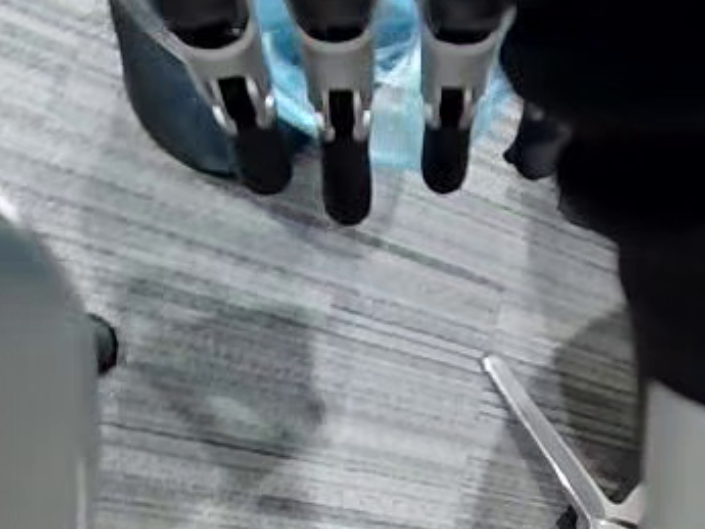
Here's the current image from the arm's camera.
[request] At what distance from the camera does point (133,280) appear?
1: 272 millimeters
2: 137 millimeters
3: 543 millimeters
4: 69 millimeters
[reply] 3
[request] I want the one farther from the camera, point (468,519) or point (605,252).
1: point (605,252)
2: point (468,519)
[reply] 1
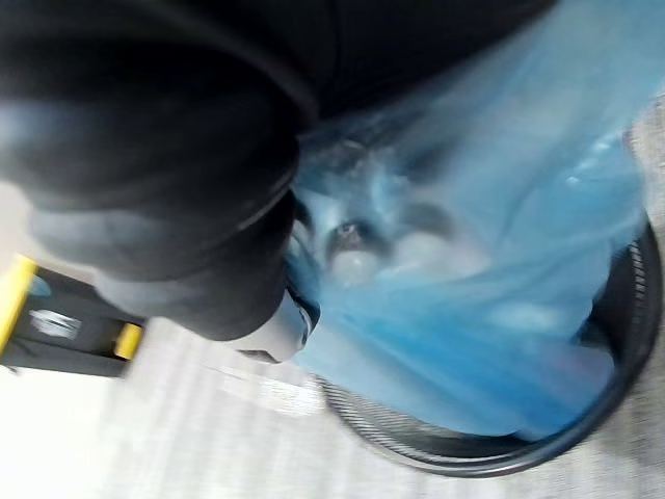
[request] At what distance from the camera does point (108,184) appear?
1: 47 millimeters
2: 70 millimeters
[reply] 1
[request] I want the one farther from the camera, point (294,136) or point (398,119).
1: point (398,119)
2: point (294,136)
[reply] 1
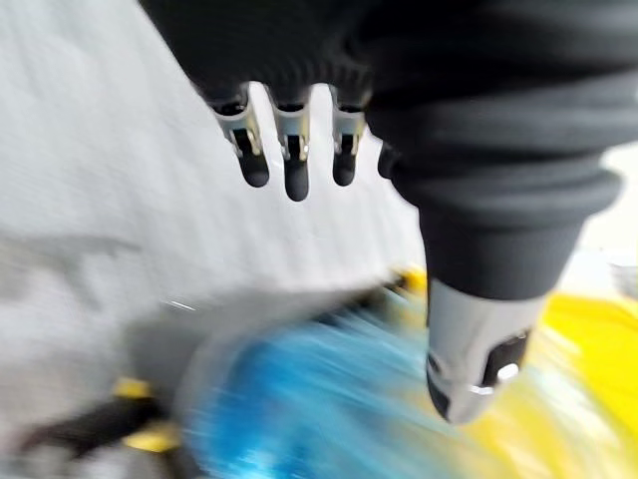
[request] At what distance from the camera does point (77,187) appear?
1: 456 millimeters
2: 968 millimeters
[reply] 1
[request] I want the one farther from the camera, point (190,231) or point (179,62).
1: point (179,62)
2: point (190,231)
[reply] 2
